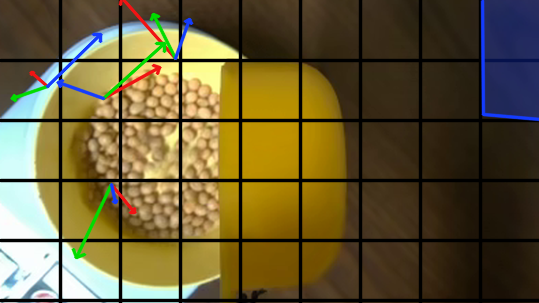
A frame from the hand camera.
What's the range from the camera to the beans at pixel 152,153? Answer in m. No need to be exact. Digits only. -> 0.23
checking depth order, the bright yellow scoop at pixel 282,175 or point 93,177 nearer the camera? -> bright yellow scoop at pixel 282,175
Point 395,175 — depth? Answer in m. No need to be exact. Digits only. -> 0.32
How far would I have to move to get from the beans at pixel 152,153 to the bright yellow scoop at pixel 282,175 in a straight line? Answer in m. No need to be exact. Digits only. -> 0.15
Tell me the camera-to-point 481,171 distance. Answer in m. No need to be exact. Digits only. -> 0.34
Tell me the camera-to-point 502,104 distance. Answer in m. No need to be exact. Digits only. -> 0.34
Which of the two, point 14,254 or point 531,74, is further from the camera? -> point 531,74
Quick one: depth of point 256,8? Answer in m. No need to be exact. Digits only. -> 0.29
